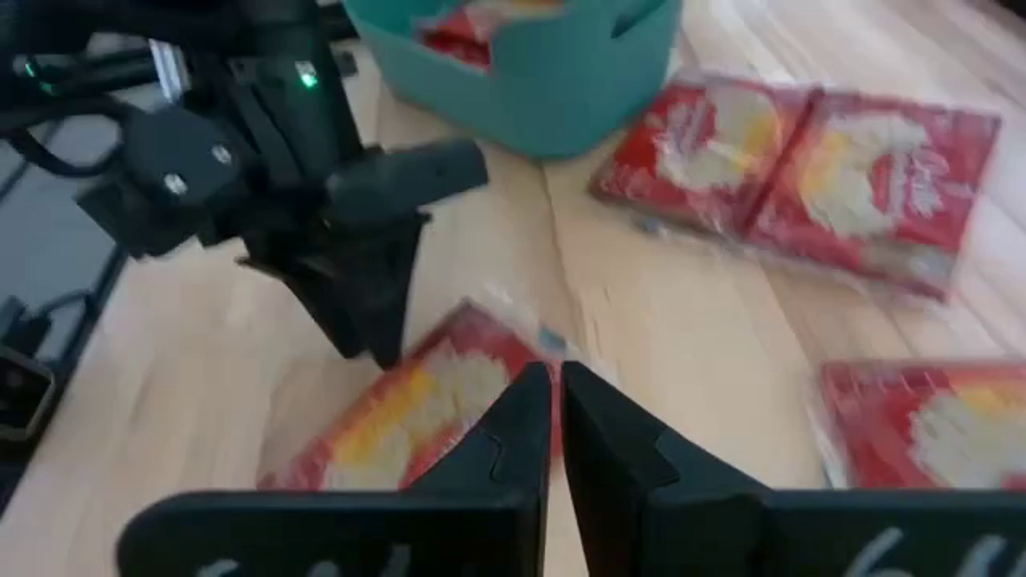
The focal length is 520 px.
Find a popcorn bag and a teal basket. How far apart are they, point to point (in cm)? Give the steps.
Popcorn bag: at (917, 419), depth ≈ 22.5 cm
Teal basket: at (574, 74), depth ≈ 32.3 cm
Gap across the image ≈ 23.7 cm
Depth gap = 32.3 - 22.5 = 9.8 cm
Straight-line distance = sqrt(gap across the image^2 + depth gap^2) = sqrt(23.7^2 + 9.8^2) = 25.6 cm
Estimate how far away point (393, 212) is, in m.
0.18
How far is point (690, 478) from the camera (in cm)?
6.0
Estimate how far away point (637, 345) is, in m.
0.28
